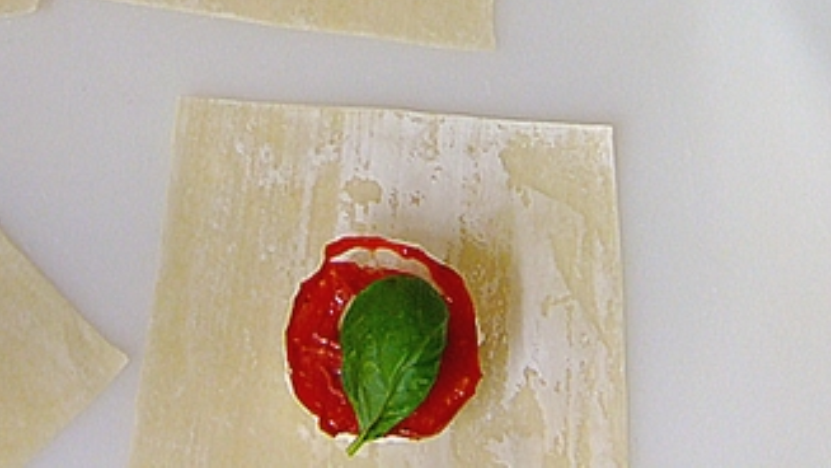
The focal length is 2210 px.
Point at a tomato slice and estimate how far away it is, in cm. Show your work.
Position in the image: (326, 339)
Opposite edges: (293, 309), (479, 377)
Size in pixels = √((479 − 293)² + (377 − 309)²) = 198 px
Actual size ≈ 4.3 cm
Depth = focal length × actual size / size in pixels = 2210 × 4.3 / 198 = 48.0 cm
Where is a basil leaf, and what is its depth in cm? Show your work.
Position in the image: (390, 352)
Opposite edges: (357, 451), (410, 275)
Size in pixels = √((410 − 357)² + (451 − 275)²) = 184 px
Actual size ≈ 3.8 cm
Depth = focal length × actual size / size in pixels = 2210 × 3.8 / 184 = 45.6 cm
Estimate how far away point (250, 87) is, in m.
0.530
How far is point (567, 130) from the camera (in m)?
0.522
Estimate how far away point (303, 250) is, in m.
0.503
